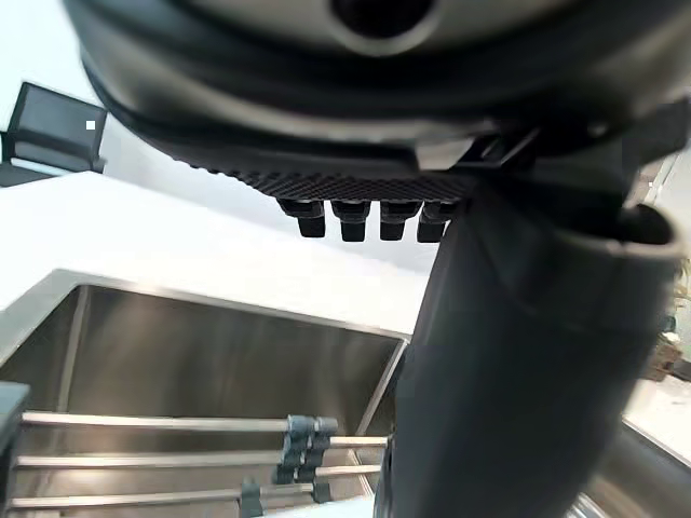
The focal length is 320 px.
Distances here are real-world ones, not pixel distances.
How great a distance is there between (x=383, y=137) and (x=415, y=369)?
0.156 ft

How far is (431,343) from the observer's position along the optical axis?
0.210ft

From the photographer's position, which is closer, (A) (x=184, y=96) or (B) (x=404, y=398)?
(A) (x=184, y=96)

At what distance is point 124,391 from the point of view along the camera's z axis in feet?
1.044

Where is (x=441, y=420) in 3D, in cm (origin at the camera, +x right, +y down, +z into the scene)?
(1.5, 2.7, 6.1)

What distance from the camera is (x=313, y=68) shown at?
4.2 centimetres

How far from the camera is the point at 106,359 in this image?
0.308m

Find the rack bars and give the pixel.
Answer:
[163, 465]

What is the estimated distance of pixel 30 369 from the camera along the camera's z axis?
218 millimetres

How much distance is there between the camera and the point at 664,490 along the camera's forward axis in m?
0.428

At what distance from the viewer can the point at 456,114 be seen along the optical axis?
0.045 metres

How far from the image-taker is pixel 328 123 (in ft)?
0.157

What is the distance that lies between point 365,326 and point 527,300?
1.387 feet

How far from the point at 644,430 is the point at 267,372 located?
0.572 meters

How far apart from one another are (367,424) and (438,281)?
1.524ft

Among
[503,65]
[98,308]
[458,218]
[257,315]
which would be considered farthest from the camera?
[257,315]

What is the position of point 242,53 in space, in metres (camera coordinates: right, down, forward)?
(-0.015, -0.028, 0.041)

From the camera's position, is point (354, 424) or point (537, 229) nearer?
point (537, 229)
